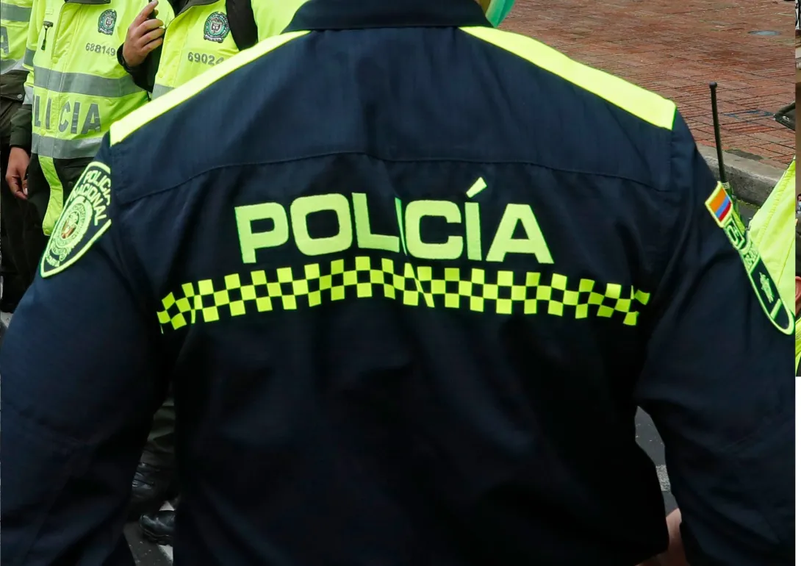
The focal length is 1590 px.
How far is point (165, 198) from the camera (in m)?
1.350
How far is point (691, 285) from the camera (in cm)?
134.9
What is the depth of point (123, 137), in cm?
136.9
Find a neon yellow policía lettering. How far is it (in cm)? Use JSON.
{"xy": [396, 242], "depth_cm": 135.1}
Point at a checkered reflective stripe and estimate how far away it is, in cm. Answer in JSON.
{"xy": [398, 288], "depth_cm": 136.1}
